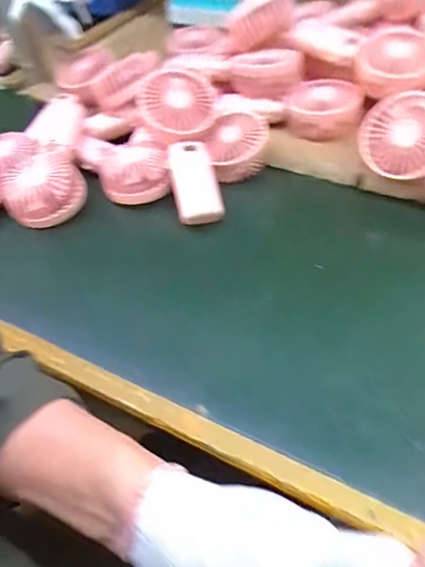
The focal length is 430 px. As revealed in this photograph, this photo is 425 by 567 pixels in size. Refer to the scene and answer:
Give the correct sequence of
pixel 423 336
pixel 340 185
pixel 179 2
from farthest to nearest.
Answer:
pixel 179 2
pixel 340 185
pixel 423 336

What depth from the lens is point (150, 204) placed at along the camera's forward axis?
1.650 feet

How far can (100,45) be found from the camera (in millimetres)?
817

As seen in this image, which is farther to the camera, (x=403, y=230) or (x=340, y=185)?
(x=340, y=185)

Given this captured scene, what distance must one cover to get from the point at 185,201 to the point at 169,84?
149 millimetres

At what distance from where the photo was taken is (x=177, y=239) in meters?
0.483

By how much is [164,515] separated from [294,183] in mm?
403

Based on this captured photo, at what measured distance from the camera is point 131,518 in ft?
0.654

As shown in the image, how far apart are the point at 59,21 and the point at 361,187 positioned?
52.5cm

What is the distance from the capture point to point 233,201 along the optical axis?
0.487m

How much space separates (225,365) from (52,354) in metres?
0.154

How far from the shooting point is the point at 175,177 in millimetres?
470

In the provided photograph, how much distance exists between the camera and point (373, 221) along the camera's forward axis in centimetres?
47.0

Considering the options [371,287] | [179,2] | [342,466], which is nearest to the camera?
[342,466]

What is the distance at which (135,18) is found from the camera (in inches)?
35.90

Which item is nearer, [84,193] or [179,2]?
[84,193]

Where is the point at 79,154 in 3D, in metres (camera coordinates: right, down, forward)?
(-0.172, -0.166, 0.550)

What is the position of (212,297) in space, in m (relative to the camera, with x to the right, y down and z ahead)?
(0.000, 0.015, 0.444)

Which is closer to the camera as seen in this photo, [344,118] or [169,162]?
[169,162]

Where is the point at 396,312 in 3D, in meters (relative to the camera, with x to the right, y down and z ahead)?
(0.167, 0.027, 0.387)

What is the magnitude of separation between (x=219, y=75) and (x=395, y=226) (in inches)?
12.13

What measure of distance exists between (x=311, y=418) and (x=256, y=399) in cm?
4.8

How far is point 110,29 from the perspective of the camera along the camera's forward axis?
0.846 metres
